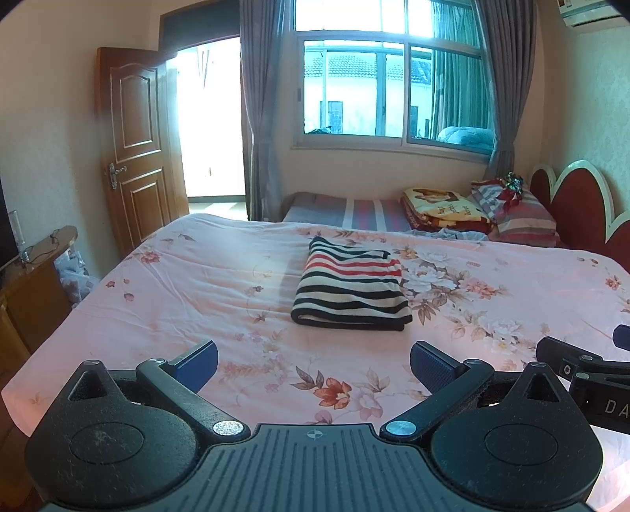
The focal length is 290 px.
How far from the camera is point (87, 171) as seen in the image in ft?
4.874

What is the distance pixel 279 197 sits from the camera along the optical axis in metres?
2.235

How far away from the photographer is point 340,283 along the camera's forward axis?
2.033 feet

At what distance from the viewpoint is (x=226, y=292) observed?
2.015 feet

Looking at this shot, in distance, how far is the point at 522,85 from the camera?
150.3cm

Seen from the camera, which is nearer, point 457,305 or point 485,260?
point 457,305

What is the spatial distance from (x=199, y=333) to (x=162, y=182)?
7.346 feet

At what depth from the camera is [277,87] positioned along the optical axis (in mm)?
1878

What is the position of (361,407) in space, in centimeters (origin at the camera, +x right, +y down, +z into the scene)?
(6.3, 19.1, 38.6)

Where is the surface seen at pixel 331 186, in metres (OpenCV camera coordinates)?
(0.116, -0.671, 2.212)

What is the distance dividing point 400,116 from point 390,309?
1989 millimetres

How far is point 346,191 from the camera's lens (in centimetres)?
221.1

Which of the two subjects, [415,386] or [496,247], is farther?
[496,247]

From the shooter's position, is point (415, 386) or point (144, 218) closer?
point (415, 386)

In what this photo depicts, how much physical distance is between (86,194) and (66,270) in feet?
2.015

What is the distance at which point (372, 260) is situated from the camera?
0.722 meters

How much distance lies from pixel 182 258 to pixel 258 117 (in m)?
1.608
